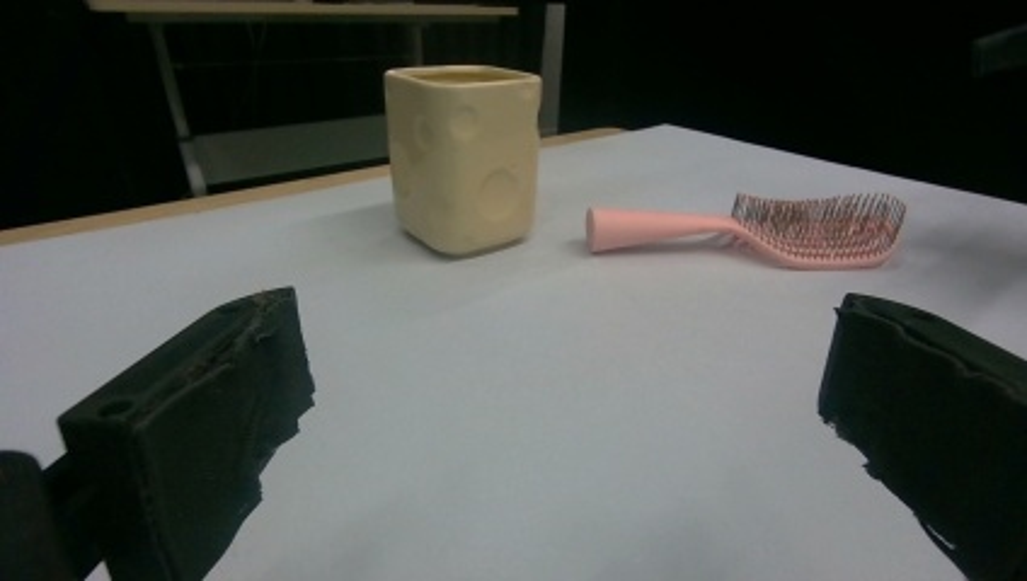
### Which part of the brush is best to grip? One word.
Handle

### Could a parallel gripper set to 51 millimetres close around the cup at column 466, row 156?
no

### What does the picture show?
A robot gripper's two dark jaws are open over a white tabletop holding a pale yellow cup-like container and a pink hairbrush.

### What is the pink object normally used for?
It is used for brushing and detangling hair.

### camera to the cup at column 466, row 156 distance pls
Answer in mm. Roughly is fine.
approximately 312 millimetres

